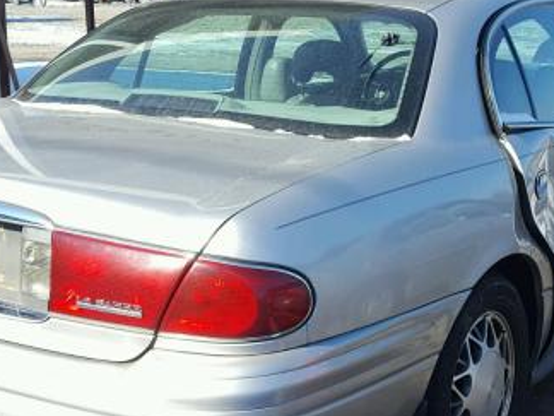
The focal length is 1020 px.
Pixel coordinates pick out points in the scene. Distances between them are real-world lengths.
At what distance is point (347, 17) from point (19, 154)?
1.26 meters

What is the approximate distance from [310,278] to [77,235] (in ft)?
1.78

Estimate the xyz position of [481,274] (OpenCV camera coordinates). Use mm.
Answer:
(580, 189, 2894)

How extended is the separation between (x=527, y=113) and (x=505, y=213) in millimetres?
504

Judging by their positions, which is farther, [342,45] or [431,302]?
[342,45]

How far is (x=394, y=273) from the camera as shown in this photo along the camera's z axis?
8.28ft

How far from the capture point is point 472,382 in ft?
9.92

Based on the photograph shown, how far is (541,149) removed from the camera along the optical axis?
10.9 ft

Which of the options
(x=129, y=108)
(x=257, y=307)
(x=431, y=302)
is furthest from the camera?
(x=129, y=108)

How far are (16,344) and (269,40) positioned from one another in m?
1.54

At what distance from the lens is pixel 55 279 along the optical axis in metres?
2.37

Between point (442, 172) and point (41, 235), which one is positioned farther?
point (442, 172)

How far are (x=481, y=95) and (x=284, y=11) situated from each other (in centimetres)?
81

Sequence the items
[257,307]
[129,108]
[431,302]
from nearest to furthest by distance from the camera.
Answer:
[257,307] → [431,302] → [129,108]

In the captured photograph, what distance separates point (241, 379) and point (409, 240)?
625mm

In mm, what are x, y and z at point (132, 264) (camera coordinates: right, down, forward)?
(-324, 127, 2288)

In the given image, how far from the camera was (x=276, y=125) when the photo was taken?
119 inches

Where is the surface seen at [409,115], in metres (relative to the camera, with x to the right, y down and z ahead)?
(0.38, -0.27, 2.96)

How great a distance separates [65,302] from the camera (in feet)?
7.76

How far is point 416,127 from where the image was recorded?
2.92 meters

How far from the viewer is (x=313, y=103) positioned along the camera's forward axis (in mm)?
3146

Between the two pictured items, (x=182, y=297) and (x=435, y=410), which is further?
(x=435, y=410)

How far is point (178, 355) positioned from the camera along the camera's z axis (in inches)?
89.1
